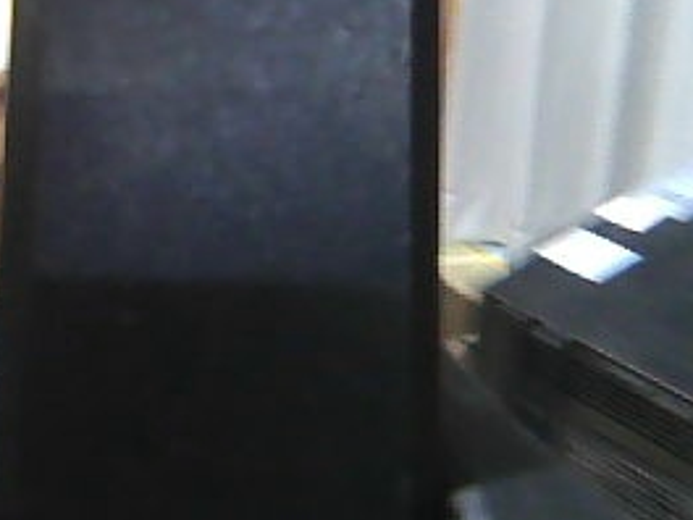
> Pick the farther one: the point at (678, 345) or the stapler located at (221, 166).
the point at (678, 345)
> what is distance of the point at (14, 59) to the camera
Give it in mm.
approximately 99 millimeters
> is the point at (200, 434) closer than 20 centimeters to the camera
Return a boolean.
true
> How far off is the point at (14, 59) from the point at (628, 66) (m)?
approximately 1.893 meters
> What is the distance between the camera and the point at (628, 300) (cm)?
approximately 110.0 centimeters
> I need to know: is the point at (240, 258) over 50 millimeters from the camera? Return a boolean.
true
